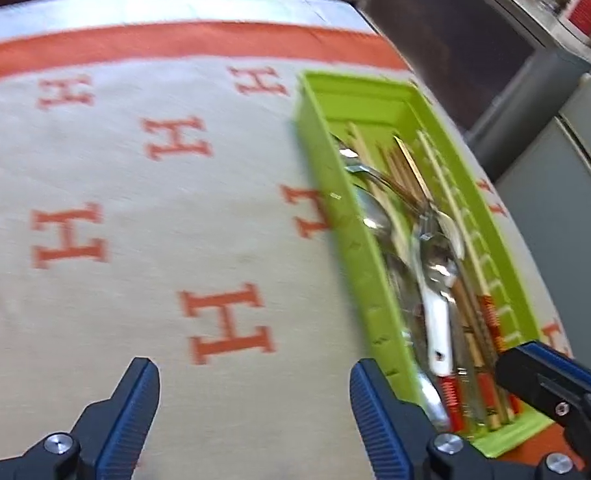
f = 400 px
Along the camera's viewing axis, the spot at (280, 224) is 27.3 cm out.
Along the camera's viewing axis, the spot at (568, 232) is 58.8 cm out.
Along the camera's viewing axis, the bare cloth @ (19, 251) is 20.8 cm out.
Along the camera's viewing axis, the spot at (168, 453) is 17.9 cm out.
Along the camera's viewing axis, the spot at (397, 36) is 90.1 cm out.
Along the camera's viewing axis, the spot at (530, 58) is 58.6 cm out.
